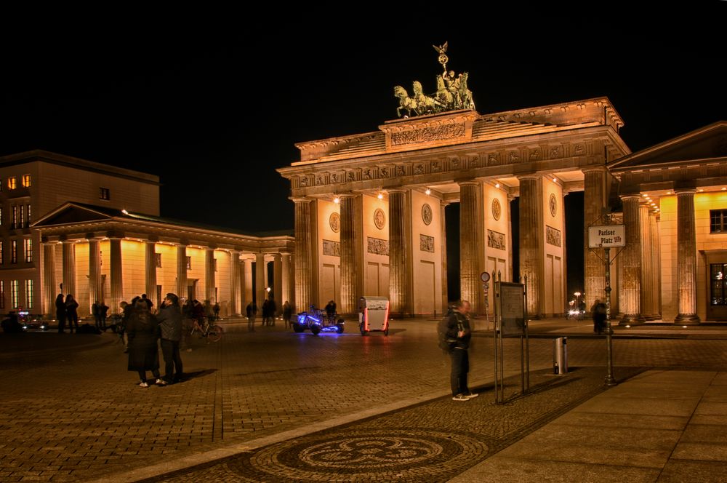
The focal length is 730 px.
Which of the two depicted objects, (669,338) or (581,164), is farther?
(581,164)

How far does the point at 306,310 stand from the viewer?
2322 inches

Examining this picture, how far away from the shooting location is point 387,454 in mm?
8391

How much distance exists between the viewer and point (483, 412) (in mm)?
11352

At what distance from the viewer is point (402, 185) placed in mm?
55469

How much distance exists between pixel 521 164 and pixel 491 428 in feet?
139

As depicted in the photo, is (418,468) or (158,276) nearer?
(418,468)

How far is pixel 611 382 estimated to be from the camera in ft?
46.2

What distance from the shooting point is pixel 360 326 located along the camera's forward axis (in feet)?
115

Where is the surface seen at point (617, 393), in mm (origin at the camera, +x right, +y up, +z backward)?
(4477, -2671, -12859)

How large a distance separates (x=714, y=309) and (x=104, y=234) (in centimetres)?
4465

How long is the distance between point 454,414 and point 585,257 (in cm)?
3853

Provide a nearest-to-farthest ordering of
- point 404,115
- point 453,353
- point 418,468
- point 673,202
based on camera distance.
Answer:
point 418,468 < point 453,353 < point 673,202 < point 404,115

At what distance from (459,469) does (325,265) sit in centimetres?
5462

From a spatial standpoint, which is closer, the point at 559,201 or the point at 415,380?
the point at 415,380

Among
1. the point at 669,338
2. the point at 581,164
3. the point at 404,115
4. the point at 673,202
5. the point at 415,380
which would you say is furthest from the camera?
the point at 404,115

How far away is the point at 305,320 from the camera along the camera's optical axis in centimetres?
3788

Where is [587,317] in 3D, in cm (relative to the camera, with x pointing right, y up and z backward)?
(1443, -490, -4709)

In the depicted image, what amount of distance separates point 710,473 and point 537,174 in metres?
44.6

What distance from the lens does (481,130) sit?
52781 mm

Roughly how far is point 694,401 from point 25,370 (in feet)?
50.4

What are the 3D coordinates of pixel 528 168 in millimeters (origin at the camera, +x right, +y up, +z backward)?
(11367, 5044, -50375)

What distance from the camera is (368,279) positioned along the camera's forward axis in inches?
2330
